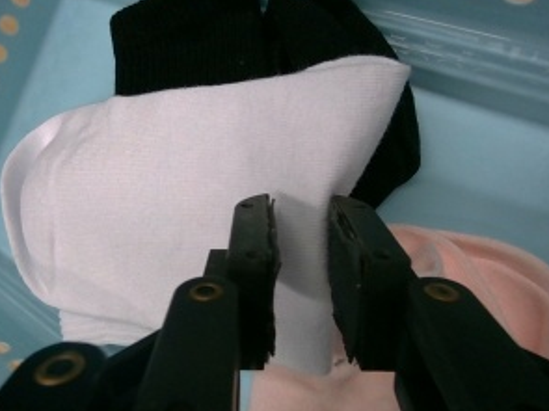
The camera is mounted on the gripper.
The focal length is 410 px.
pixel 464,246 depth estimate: 0.125 meters
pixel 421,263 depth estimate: 0.115 meters
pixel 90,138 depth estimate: 0.132 meters
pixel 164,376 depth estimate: 0.052 meters
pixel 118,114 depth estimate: 0.128 meters
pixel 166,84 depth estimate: 0.161 meters
